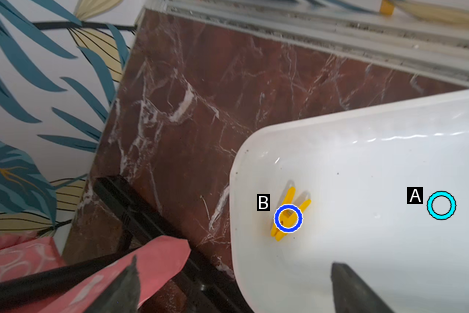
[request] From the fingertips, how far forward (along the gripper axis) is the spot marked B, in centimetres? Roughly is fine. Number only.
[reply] 14
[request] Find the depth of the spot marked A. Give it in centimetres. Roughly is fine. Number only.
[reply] 21
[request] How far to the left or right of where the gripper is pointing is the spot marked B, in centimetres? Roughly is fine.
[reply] 6 to the right
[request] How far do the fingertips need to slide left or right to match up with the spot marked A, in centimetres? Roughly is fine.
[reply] 17 to the right
